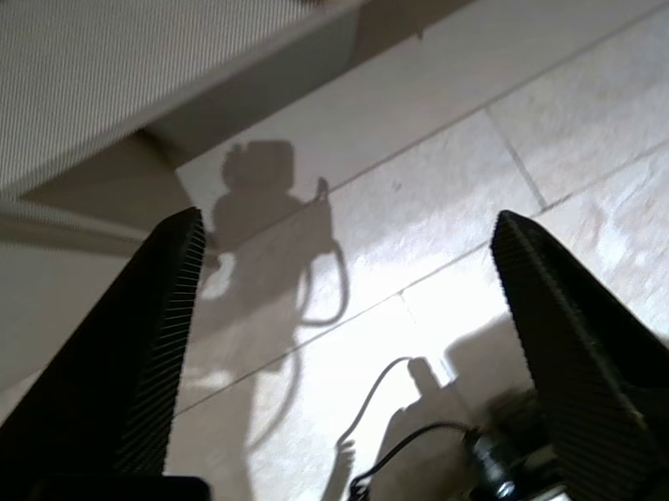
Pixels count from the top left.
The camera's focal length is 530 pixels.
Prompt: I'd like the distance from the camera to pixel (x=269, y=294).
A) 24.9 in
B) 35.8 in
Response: A

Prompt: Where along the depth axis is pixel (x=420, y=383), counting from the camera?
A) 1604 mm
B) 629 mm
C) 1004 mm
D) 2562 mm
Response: B

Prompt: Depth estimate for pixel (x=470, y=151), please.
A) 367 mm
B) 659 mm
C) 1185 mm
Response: B

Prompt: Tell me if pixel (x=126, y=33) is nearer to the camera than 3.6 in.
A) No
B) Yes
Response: A

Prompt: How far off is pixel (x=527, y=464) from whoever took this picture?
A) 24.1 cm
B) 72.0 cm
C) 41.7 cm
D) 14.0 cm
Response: C

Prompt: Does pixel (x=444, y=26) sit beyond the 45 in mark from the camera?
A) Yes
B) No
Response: B

